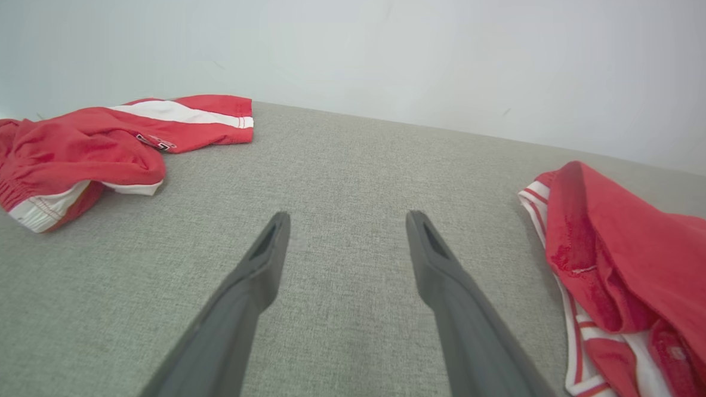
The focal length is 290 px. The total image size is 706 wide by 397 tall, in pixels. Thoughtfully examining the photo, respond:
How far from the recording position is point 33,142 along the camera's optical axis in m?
0.194

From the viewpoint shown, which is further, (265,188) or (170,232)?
(265,188)

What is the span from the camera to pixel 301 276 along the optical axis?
18.2 centimetres

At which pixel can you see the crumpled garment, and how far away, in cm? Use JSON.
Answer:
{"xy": [94, 145], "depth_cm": 20.4}

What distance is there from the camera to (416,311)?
17.3 cm

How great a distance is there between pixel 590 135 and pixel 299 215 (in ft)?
2.141

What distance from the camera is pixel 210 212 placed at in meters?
0.216

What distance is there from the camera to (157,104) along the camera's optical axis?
1.023ft

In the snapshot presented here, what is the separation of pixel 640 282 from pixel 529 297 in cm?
6.0

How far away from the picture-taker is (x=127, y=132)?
0.248 meters

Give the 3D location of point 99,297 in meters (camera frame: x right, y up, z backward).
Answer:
(-0.150, -0.059, -0.158)

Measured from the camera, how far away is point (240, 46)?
1.765ft

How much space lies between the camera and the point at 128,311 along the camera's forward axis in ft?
0.504

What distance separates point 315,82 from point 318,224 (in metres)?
0.426

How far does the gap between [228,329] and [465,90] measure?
0.598m

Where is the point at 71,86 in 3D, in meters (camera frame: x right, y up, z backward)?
(-0.614, 0.247, -0.591)

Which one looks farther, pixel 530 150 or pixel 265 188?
pixel 530 150

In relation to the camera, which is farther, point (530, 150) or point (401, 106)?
point (401, 106)
